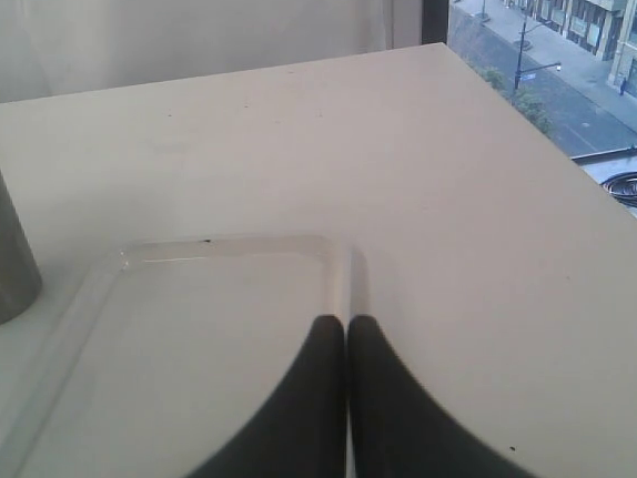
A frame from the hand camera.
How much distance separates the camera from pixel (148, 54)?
around 755 millimeters

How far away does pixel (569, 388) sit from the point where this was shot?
around 301 millimeters

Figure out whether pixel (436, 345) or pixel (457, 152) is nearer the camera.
pixel (436, 345)

